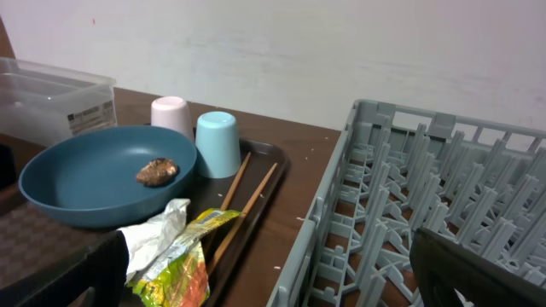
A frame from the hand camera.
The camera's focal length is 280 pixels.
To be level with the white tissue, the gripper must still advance 13.6 centimetres.
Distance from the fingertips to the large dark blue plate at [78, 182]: 38.4 centimetres.
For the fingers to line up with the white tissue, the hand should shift 11.7 centimetres to the left.
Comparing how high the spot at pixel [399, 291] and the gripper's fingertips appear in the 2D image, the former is lower.
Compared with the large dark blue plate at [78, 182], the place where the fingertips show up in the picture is lower.
